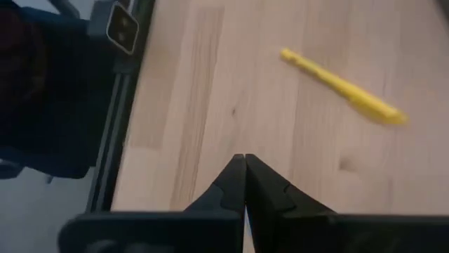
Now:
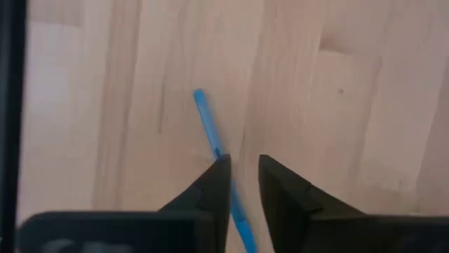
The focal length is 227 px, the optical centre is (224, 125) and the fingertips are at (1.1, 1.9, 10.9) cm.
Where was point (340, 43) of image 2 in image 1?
[356, 163]
